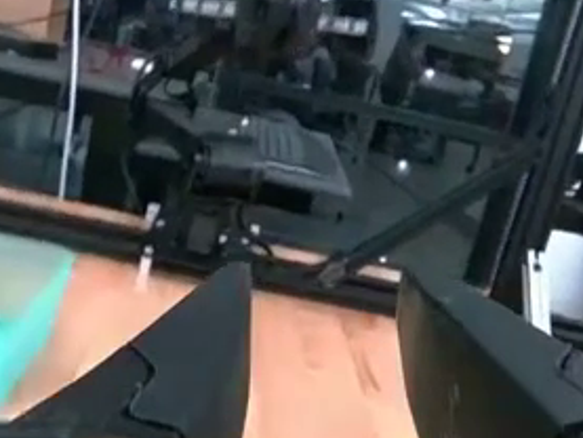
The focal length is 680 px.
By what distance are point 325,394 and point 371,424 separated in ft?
0.156

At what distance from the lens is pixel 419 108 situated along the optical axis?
349.7cm

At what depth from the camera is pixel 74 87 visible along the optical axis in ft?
3.561

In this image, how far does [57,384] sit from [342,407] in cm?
23.0

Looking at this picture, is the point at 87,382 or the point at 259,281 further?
the point at 259,281

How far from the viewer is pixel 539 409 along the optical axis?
0.066 metres

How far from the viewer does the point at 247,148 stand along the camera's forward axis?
776 millimetres

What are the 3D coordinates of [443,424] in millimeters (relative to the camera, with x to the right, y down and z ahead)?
(19, 26, 89)

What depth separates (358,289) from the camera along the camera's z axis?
0.812 meters

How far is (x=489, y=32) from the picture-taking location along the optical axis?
339.2cm

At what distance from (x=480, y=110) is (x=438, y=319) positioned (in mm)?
3595

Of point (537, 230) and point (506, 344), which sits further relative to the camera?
point (537, 230)

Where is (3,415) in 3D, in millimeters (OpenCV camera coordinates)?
(-192, 130, 452)

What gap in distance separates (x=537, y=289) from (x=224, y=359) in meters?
0.762

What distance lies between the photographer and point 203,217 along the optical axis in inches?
30.42

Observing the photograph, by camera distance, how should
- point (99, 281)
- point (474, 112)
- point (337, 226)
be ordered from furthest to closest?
point (474, 112) > point (337, 226) > point (99, 281)

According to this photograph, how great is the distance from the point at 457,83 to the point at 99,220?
9.592 feet

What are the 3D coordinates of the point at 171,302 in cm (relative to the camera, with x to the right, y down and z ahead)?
(-12.2, 8.4, 69.4)

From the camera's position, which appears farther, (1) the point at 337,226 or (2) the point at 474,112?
(2) the point at 474,112

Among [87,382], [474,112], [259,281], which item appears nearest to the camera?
[87,382]

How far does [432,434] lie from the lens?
93 mm

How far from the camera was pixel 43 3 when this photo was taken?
1.306 metres
